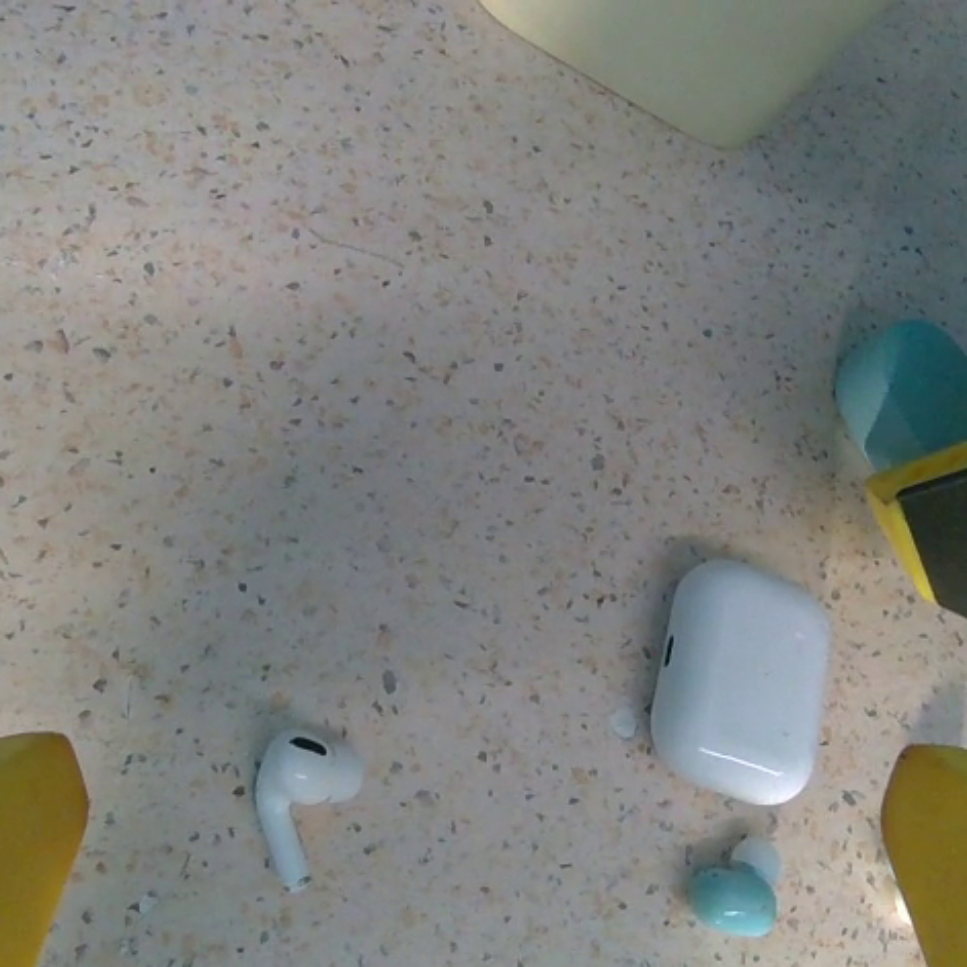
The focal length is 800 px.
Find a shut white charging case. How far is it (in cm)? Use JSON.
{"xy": [742, 680], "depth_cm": 20.1}
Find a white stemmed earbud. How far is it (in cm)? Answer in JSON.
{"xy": [302, 781], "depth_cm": 16.9}
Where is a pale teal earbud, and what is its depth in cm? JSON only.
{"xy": [733, 896], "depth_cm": 19.2}
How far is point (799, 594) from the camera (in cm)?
21.6
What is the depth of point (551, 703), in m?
0.205
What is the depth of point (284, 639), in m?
0.189
